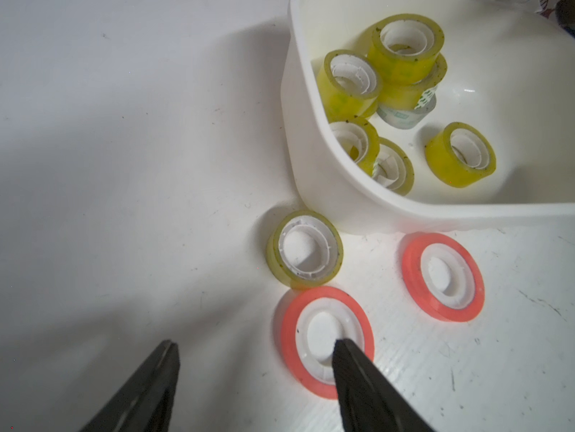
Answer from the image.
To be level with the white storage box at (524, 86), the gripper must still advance 181 millimetres.
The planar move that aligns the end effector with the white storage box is 243 millimetres right and 84 millimetres up.
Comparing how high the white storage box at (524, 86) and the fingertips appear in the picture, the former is higher.
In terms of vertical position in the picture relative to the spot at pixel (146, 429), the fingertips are further up.
